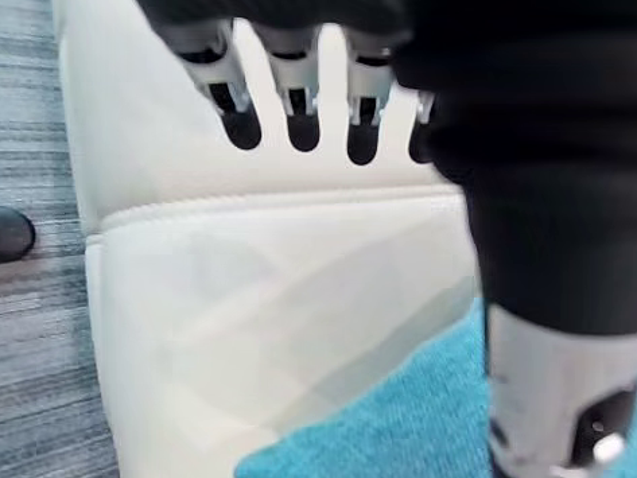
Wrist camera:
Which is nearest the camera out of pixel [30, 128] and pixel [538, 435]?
pixel [538, 435]
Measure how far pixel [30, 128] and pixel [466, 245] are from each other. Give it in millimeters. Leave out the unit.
525
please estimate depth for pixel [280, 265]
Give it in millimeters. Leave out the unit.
213
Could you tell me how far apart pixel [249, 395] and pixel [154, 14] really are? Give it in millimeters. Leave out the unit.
176
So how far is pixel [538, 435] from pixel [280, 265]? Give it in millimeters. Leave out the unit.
156
